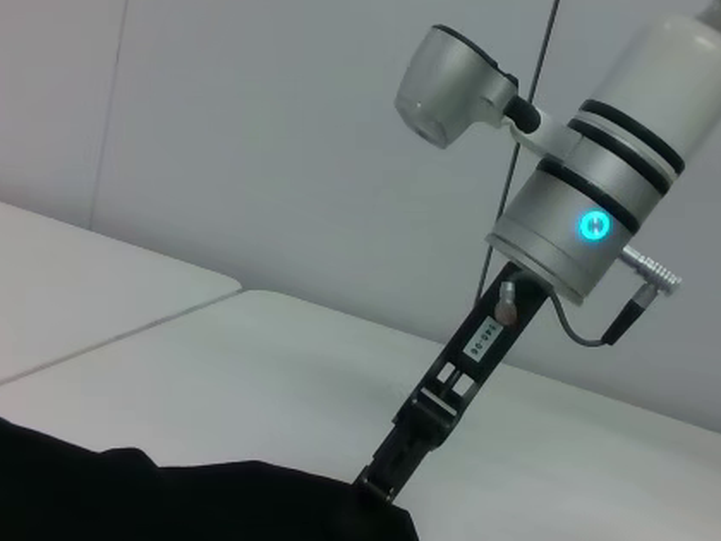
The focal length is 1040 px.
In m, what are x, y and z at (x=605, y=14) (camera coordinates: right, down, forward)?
(0.169, -0.178, 0.730)

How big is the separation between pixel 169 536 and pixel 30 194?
0.523 m

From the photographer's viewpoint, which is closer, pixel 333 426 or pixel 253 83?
pixel 333 426

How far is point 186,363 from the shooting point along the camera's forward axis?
0.656 meters

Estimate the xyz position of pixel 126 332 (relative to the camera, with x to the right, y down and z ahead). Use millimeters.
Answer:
(-153, 41, 684)

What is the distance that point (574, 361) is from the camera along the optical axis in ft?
2.607

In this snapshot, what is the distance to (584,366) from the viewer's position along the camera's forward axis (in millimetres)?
793

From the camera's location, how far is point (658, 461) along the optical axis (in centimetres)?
68.1

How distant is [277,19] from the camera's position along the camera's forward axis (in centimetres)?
79.6

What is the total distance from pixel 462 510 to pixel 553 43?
356mm

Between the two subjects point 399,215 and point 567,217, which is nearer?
point 567,217

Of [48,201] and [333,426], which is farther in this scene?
[48,201]

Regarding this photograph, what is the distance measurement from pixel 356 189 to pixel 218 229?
123mm

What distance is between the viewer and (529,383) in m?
0.773

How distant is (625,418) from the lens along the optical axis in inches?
29.51

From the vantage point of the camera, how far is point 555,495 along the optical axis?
0.594m

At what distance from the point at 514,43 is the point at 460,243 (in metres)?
0.152
